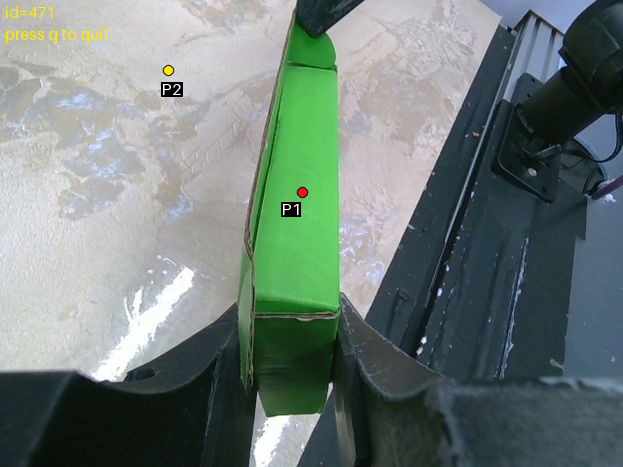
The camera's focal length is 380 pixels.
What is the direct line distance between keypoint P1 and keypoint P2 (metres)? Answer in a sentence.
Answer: The distance from keypoint P1 to keypoint P2 is 0.235 m.
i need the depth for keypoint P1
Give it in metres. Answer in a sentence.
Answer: The distance between the lens and keypoint P1 is 0.117 m.
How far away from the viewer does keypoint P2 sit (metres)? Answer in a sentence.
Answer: The depth at keypoint P2 is 0.290 m.
